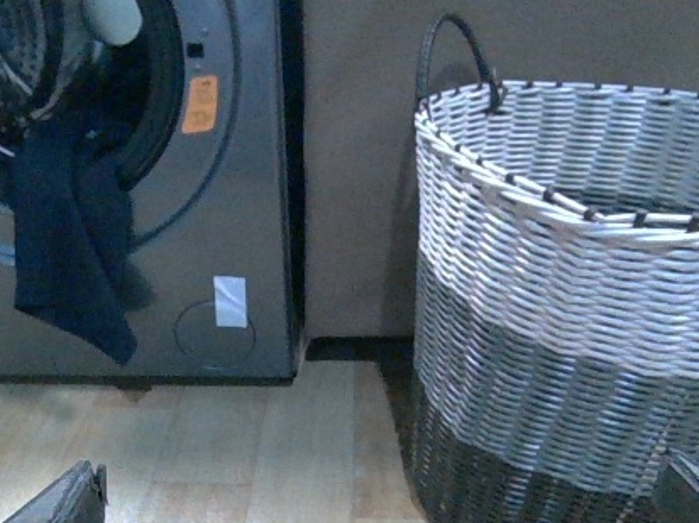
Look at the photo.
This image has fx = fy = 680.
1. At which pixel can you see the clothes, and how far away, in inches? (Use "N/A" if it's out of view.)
(73, 236), 31 inches
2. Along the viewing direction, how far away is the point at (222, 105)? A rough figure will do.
The point at (222, 105) sits about 31 inches away.
